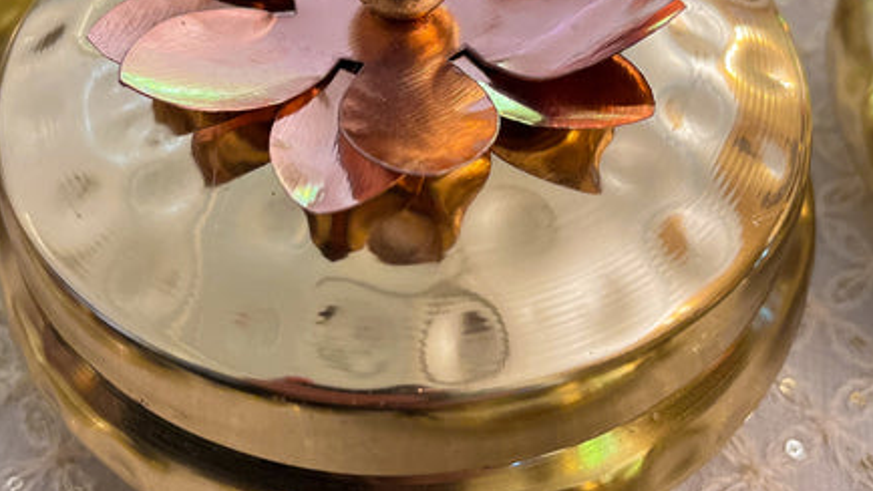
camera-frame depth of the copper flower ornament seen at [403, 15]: 0.250 m
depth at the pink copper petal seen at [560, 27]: 0.254 m
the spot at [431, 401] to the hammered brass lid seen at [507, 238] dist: 0.023 m
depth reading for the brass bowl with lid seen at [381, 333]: 0.233 m
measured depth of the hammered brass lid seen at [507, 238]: 0.239 m
